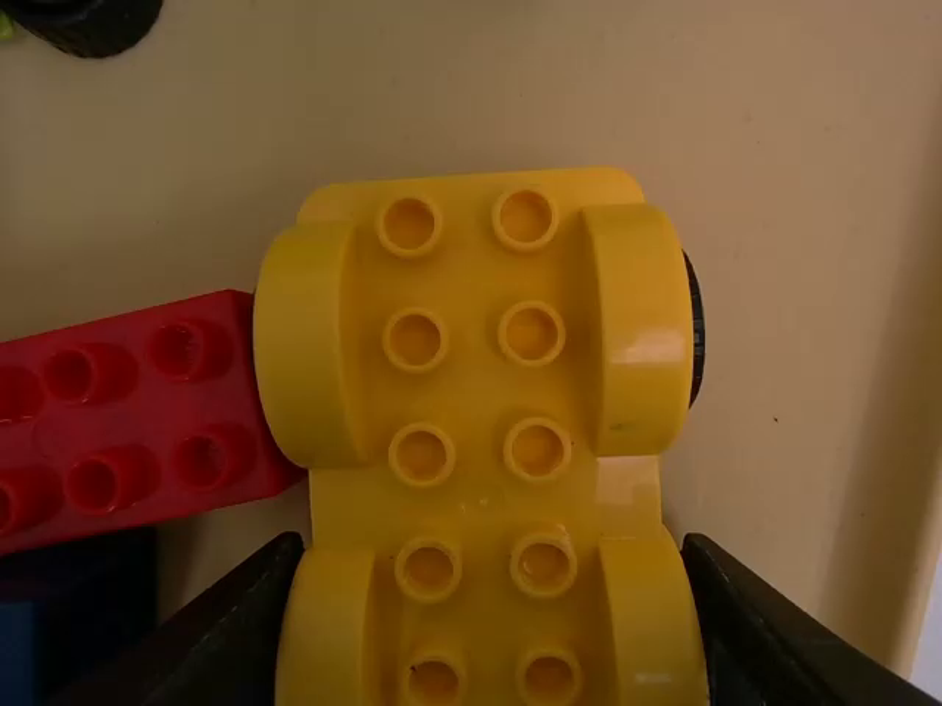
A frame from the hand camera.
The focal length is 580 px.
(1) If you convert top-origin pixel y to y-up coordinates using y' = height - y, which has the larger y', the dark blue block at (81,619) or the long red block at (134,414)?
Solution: the long red block
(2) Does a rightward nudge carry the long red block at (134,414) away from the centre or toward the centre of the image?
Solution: toward the centre
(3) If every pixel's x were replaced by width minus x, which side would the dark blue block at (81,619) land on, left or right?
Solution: right
